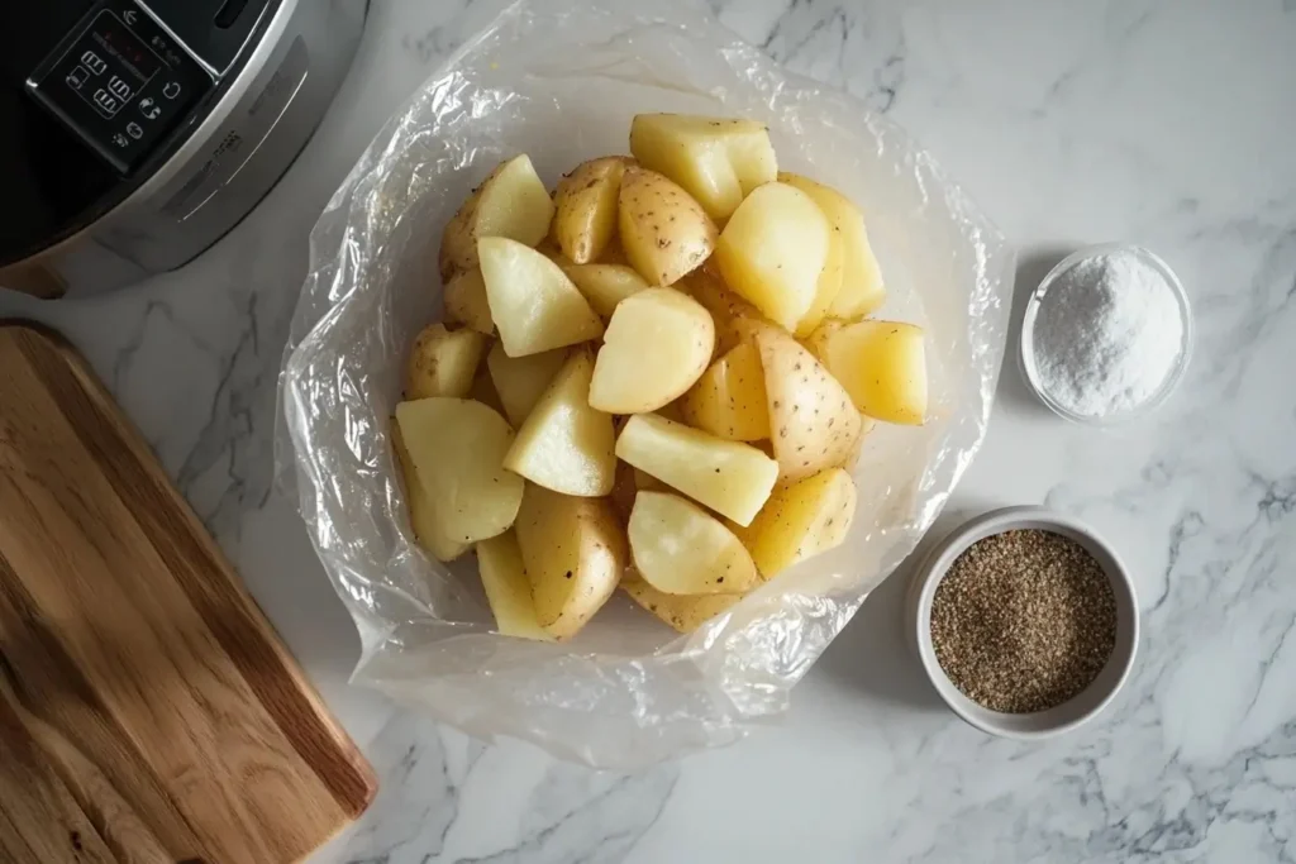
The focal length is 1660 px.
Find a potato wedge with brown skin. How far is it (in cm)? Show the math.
Pixel: (804, 407)
Endpoints: (767, 324), (827, 467)
Span in the image = √((827 − 767)² + (467 − 324)²) = 155 px
True span ≈ 5.0 cm
Distance = focal length × true span ÷ span in the image = 1660 × 5.0 ÷ 155 = 53.5 cm
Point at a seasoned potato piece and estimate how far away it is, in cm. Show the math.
Pixel: (700, 466)
Endpoints: (622, 430), (768, 495)
Span in the image = √((768 − 622)² + (495 − 430)²) = 160 px
True span ≈ 5.3 cm
Distance = focal length × true span ÷ span in the image = 1660 × 5.3 ÷ 160 = 55.0 cm
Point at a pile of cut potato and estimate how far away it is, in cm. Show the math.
Pixel: (648, 378)
Endpoints: (438, 557), (843, 196)
Span in the image = √((843 − 438)² + (557 − 196)²) = 543 px
True span ≈ 18.1 cm
Distance = focal length × true span ÷ span in the image = 1660 × 18.1 ÷ 543 = 55.3 cm
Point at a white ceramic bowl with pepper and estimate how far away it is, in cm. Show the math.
Pixel: (1024, 621)
Endpoints: (949, 535), (1099, 711)
Span in the image = √((1099 − 949)² + (711 − 535)²) = 231 px
True span ≈ 8.6 cm
Distance = focal length × true span ÷ span in the image = 1660 × 8.6 ÷ 231 = 61.8 cm
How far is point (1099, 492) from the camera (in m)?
0.641
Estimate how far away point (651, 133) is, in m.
0.559
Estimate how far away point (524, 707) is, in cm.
58.5
